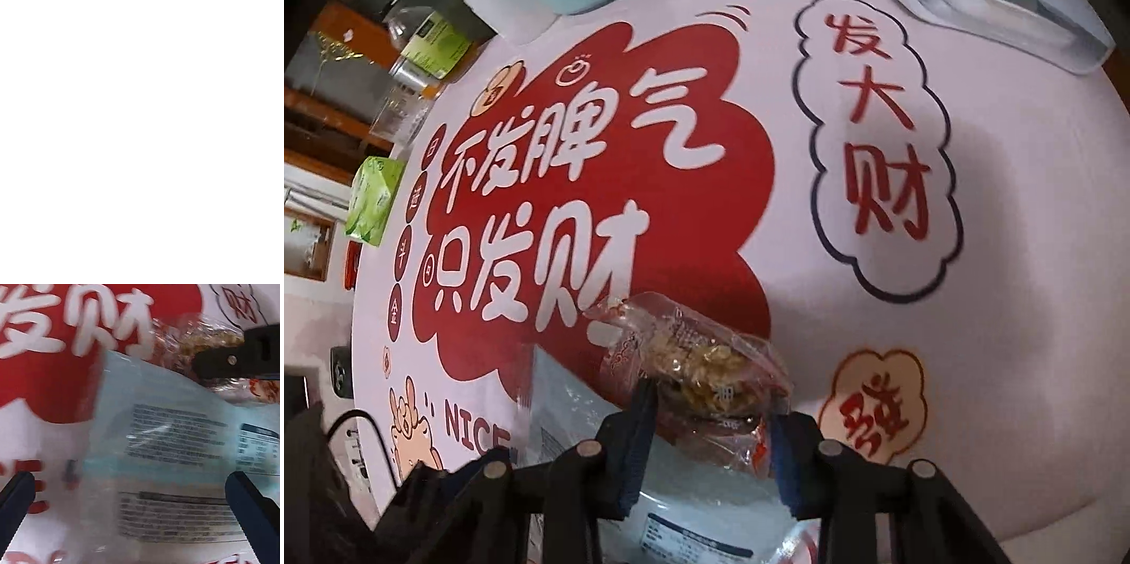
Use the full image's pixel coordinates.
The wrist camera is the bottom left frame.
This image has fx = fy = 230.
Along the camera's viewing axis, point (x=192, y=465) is 119 millimetres out.
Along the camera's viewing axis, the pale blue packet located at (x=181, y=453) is 119 millimetres out.
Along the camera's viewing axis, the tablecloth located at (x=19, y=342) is 134 millimetres out.
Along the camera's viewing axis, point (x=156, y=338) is 166 millimetres out.
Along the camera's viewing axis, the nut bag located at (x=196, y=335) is 146 millimetres out.
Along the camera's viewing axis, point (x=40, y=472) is 121 millimetres out.
